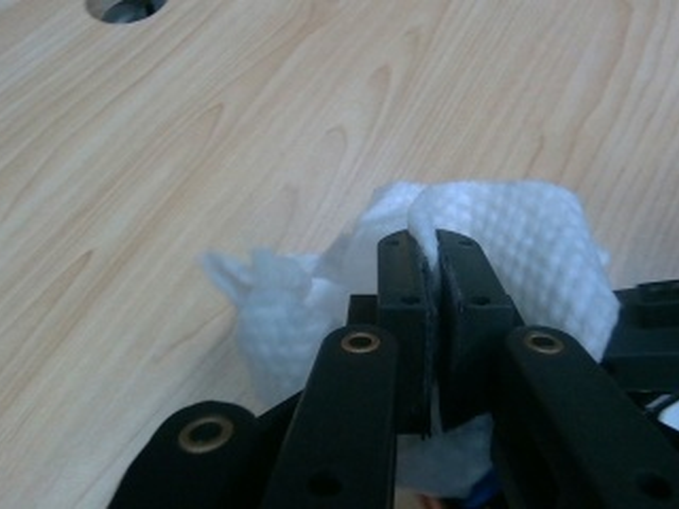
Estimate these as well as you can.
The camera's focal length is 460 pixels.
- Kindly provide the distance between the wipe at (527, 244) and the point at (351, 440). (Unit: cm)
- 6.7cm.
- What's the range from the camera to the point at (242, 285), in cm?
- 19.8cm.
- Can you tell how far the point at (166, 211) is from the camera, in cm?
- 22.5cm.
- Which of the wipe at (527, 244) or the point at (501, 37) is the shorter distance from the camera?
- The wipe at (527, 244).
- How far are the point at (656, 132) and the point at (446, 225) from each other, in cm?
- 18.8cm.
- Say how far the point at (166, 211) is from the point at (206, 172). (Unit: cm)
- 2.7cm.
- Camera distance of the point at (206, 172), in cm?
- 23.3cm.
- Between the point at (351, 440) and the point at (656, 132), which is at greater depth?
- The point at (656, 132).
